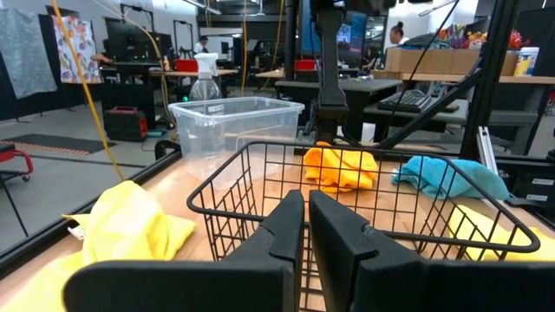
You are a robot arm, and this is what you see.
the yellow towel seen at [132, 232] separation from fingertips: 31.6 centimetres
